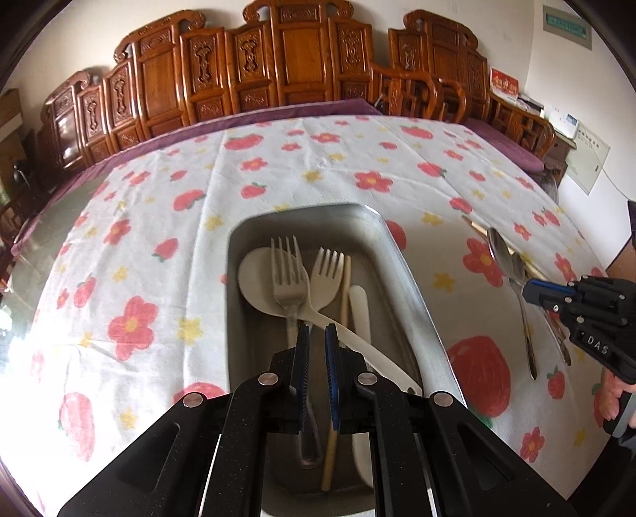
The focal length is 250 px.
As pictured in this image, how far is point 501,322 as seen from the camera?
0.607 ft

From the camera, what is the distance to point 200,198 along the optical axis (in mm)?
307

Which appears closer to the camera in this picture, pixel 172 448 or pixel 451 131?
pixel 172 448

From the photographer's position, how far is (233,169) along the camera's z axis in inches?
13.79

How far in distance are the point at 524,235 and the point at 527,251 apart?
37mm

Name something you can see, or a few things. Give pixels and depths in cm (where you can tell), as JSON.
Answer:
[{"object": "cream spoon", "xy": [258, 278], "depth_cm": 18.2}, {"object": "cream fork", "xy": [328, 275], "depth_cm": 20.4}, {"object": "metal fork", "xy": [287, 275], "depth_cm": 18.8}, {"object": "metal bin", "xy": [402, 255]}]

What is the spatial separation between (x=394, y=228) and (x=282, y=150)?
25.0cm

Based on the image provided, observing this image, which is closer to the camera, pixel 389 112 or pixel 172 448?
pixel 172 448

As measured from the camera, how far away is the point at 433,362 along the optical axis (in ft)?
0.428

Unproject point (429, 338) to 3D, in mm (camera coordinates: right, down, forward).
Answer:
(68, 42, 135)

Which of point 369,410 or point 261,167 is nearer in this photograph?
point 369,410

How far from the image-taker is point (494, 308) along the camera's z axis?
195mm

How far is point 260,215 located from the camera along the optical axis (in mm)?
192

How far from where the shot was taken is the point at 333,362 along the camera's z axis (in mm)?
89

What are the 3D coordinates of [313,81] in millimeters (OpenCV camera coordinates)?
(-22, -896, 908)

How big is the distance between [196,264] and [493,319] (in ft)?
0.999

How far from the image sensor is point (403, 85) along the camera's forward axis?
689 millimetres

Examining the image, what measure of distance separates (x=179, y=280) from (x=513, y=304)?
13.77 inches
